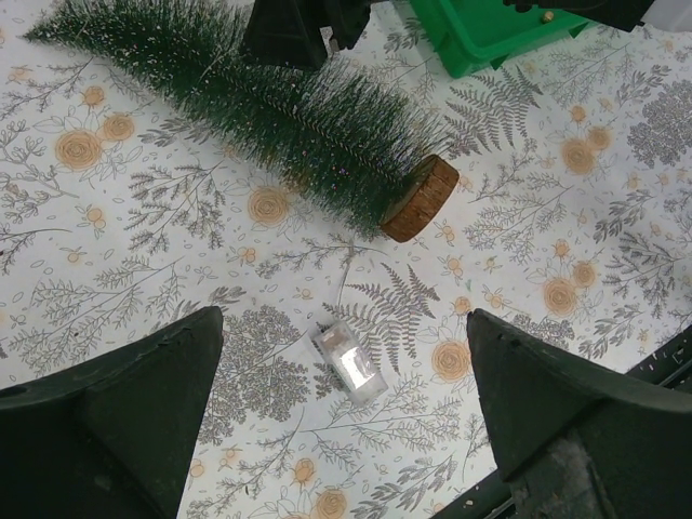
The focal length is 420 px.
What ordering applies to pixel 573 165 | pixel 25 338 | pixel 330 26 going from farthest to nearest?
pixel 573 165 → pixel 25 338 → pixel 330 26

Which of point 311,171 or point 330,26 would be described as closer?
point 330,26

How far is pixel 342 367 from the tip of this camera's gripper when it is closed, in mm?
241

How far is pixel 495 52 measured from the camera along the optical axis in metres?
0.424

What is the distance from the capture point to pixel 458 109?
477 mm

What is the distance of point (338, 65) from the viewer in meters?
0.457

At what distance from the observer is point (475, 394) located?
42.1 cm

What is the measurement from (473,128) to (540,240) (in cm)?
14.7

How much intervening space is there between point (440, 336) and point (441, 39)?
0.320 meters

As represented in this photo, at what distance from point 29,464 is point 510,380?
101mm

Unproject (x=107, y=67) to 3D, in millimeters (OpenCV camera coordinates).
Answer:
(-236, -193, 410)

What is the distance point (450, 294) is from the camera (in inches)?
17.13

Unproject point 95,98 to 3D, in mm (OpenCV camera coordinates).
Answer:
(-243, -159, 402)

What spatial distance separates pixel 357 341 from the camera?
39.0cm

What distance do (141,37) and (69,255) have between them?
20.8 cm

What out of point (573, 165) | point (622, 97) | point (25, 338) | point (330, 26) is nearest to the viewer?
point (330, 26)

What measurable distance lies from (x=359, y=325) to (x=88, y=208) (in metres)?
0.275

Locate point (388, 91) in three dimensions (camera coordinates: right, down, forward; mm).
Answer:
(45, -189, 461)

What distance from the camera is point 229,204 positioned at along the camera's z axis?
40.9 cm

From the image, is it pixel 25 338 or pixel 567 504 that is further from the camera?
pixel 25 338

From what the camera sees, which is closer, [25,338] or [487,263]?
[25,338]

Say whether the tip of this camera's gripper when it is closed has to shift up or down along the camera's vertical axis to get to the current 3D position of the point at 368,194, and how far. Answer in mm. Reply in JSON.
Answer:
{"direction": "up", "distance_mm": 83}

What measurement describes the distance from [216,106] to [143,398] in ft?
1.142

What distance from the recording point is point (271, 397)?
38.5 cm

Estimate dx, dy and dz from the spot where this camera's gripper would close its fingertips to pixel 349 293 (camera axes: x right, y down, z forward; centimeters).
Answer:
(0.4, 1.0, 26.6)

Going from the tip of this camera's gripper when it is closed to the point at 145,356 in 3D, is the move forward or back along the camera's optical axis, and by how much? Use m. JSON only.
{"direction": "back", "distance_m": 0.054}

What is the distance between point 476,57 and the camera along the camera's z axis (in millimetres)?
421
